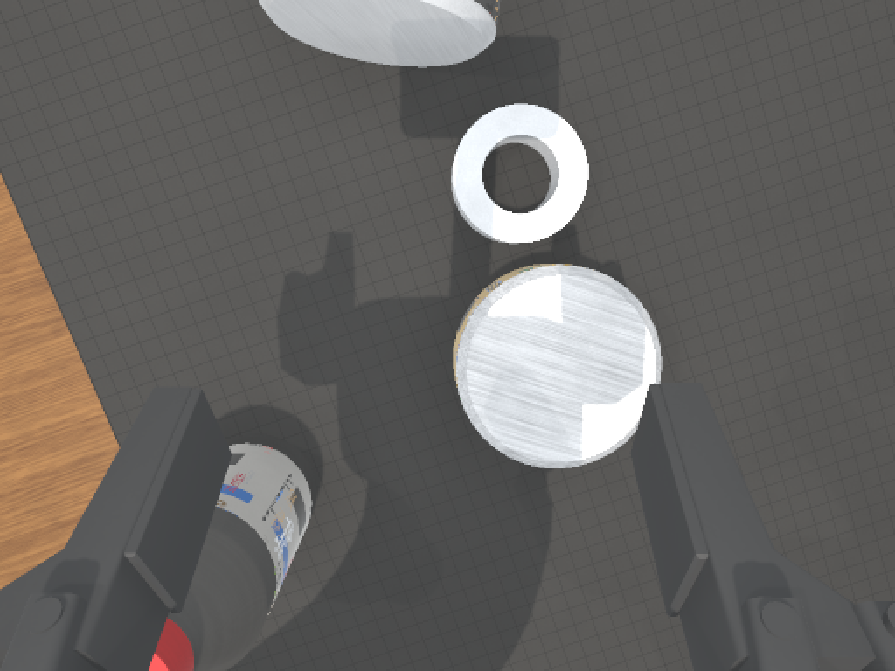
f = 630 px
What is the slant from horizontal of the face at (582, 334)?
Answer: about 0°
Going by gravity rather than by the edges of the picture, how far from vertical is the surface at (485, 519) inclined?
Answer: about 90°
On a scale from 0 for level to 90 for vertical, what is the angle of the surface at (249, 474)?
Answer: about 90°
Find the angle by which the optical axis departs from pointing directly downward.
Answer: about 8°
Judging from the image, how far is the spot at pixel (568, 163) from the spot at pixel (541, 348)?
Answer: about 78 mm
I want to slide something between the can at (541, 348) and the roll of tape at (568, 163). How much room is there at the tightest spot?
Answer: about 10 mm
